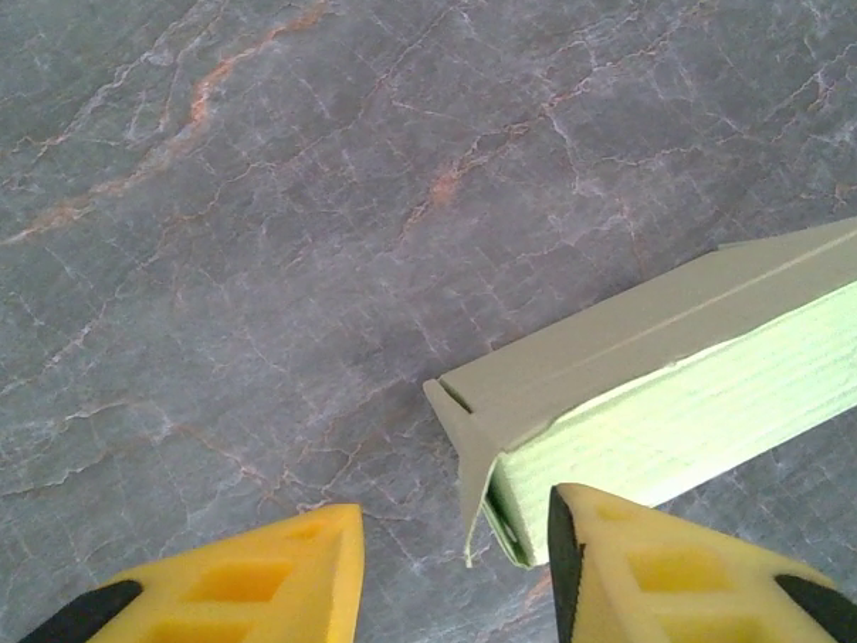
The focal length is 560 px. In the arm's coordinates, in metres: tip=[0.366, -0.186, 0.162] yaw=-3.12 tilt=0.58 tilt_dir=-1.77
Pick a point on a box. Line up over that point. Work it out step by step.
Box: at (708, 378)
Spot straight below the gripper: (410, 429)
Offset right in the image ~ 0.070 m
Offset up in the image ~ 0.021 m
Image right, in the arm's axes = (cos(yaw), sin(yaw)) = (cos(-3.12), sin(-3.12)) = (-1.000, -0.022)
Image up, in the arm's axes = (-sin(yaw), cos(yaw)) = (0.022, -1.000)
Move = offset right * image right + offset up * image up = 0.070 * (-1.000, -0.022) + 0.021 * (0.022, -1.000) = (-0.070, -0.023) m
New position = tip + move = (0.366, -0.186) + (-0.070, -0.023) = (0.296, -0.209) m
Distance to move = sqrt((-0.070)**2 + (-0.023)**2) = 0.074 m
Lined up already (within 0.02 m)? 0.074 >= 0.02, so no
